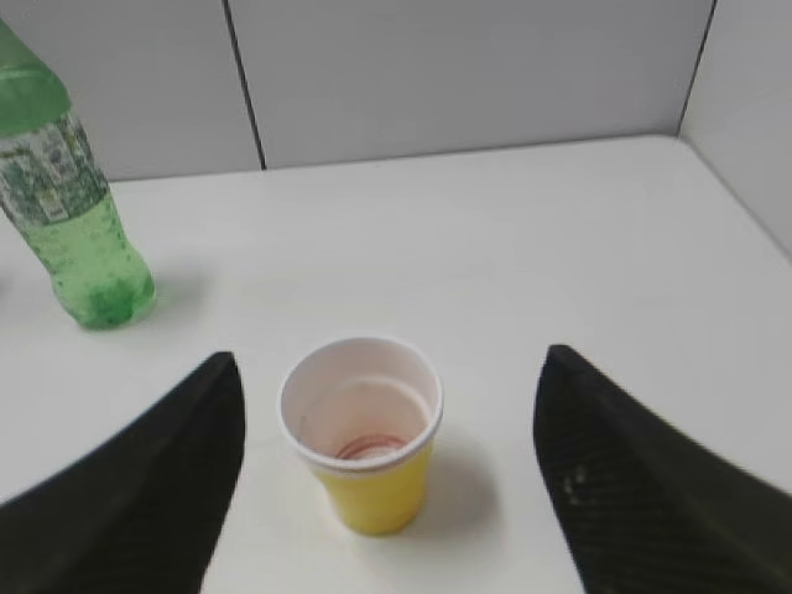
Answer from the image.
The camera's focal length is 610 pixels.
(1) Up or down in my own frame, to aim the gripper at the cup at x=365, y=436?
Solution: Down
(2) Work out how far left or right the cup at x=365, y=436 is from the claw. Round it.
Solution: Left: 1 centimeter
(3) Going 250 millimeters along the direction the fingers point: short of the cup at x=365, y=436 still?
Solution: No
